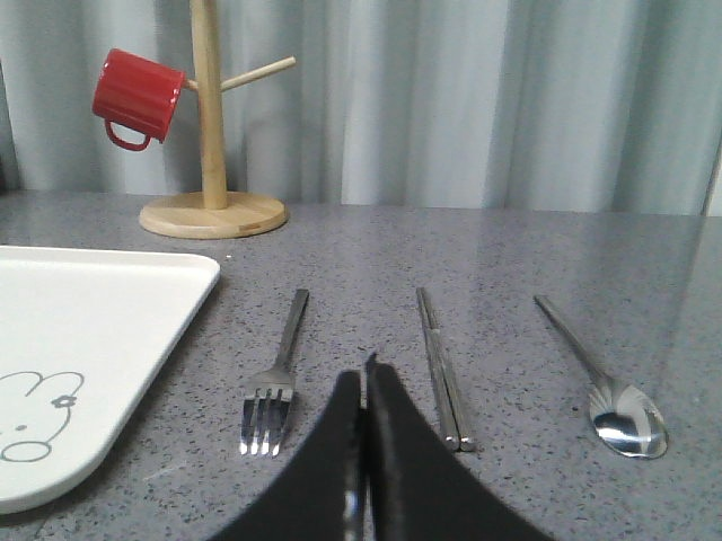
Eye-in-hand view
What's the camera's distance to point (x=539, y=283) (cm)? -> 45.9
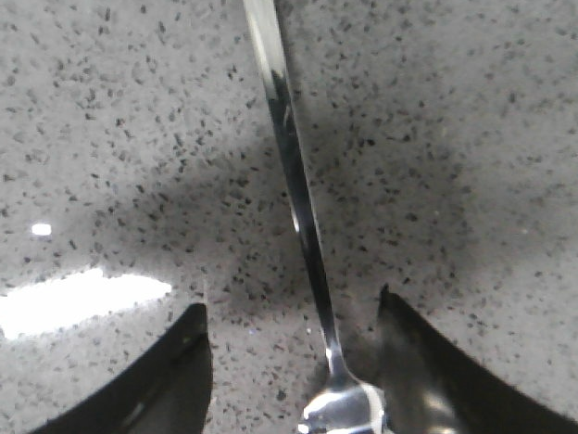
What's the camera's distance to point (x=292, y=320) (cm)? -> 14.8
